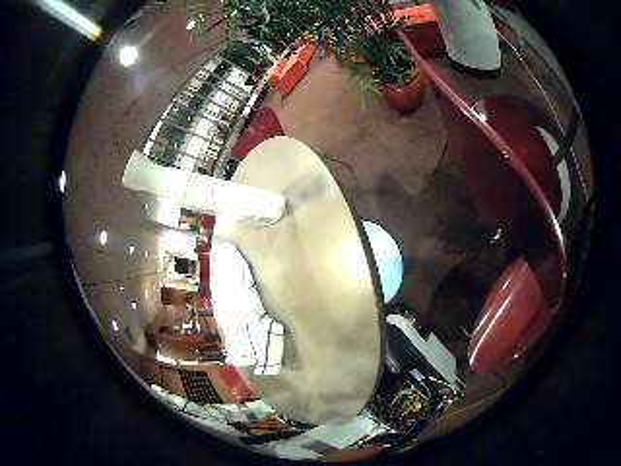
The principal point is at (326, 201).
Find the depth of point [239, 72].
About 419.3 cm from the camera.
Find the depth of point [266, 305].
About 21.7 cm from the camera.
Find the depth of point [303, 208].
About 21.9 cm from the camera.
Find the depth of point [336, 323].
About 13.2 cm from the camera.
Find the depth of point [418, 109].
About 98.0 cm from the camera.
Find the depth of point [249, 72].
About 443.4 cm from the camera.
